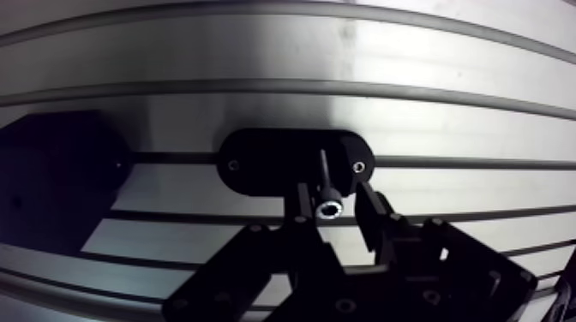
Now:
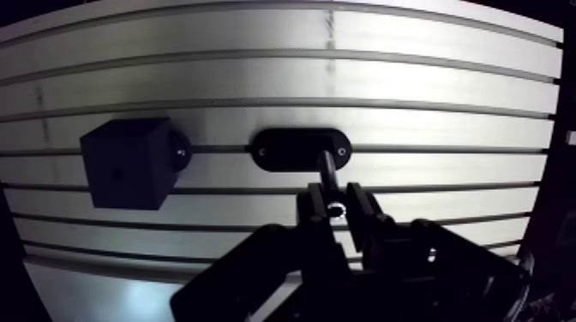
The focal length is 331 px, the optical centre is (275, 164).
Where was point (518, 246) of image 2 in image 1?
[557, 277]
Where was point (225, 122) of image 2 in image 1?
[179, 116]
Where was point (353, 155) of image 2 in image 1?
[375, 171]
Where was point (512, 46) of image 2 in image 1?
out of view
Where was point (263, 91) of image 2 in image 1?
[240, 68]
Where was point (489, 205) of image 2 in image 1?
[539, 234]
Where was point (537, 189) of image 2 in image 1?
out of view
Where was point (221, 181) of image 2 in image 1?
[177, 203]
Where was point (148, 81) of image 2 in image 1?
[71, 57]
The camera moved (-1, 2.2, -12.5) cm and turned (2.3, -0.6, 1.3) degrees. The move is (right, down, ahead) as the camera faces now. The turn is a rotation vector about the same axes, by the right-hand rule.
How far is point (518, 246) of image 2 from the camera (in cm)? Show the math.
In image 1: (557, 277)
Lens distortion: too large to triangulate
Estimated depth ≈ 40.3 cm
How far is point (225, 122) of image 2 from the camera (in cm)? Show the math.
In image 1: (179, 116)
Lens distortion: small
Corrected for the turn = (179, 116) rotated by (-2.3, 0.6, -1.3) degrees = (182, 132)
Shift in x = 182 − 225 = -43 px
Pixels from centre = 182 − 275 = -93 px
Depth = (focal length × move right − pixels from centre × move ahead) / shift = (331 × (-1) − (-93) × (-12.5)) / (-43) = (-331 − 1162.5) / (-43) = -1493.5 / (-43) = 34.7 cm
